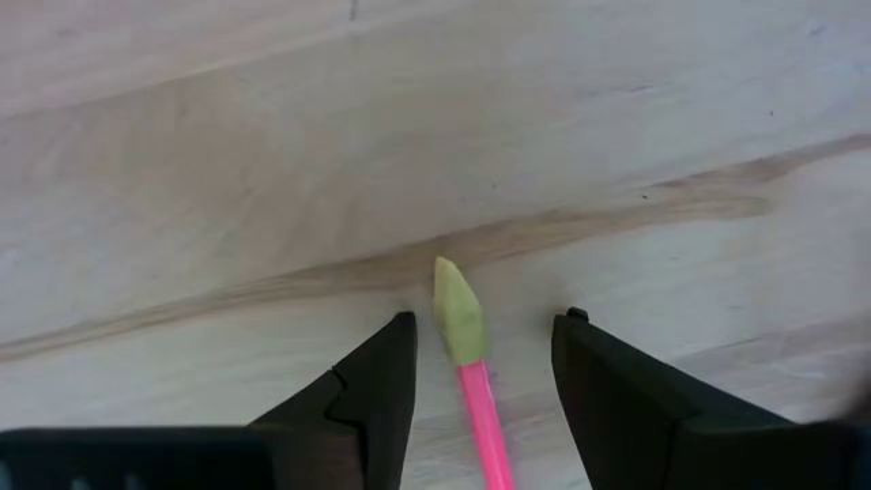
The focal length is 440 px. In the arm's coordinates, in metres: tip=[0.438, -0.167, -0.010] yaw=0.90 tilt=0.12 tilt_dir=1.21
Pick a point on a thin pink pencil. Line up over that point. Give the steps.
Thin pink pencil: pixel (479, 409)
Going straight down, the gripper lands at: (479, 326)
Offset right in the image ≈ -0.001 m
Offset up in the image ≈ -0.020 m
Image right, in the arm's axes = (cos(yaw), sin(yaw)) = (cos(0.90), sin(0.90)) = (0.622, 0.783)
Image up, in the arm's axes = (-sin(yaw), cos(yaw)) = (-0.783, 0.622)
Move = offset right * image right + offset up * image up = -0.001 * (0.622, 0.783) + (-0.020) * (-0.783, 0.622) = (0.015, -0.013) m
Target = tip + move = (0.438, -0.167) + (0.015, -0.013) = (0.453, -0.180) m
Length of the move = sqrt(0.015^2 + (-0.013)^2) = 0.01985 m
Already lined up (within 0.02 m)? 0.01985 < 0.02, so yes
